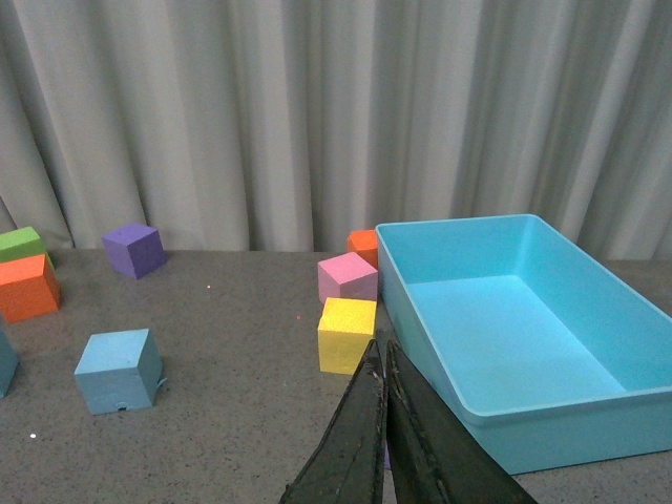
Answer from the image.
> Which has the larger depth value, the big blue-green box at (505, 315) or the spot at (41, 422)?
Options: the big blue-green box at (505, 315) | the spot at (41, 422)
the big blue-green box at (505, 315)
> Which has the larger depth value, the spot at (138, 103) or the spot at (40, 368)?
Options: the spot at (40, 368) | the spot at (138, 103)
the spot at (138, 103)
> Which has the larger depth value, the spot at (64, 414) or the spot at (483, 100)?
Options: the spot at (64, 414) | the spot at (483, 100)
the spot at (483, 100)
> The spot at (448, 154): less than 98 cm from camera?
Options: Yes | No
Yes
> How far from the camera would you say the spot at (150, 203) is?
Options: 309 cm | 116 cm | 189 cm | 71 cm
71 cm
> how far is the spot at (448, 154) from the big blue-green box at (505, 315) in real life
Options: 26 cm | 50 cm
26 cm
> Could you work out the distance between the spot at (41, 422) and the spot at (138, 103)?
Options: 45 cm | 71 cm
45 cm
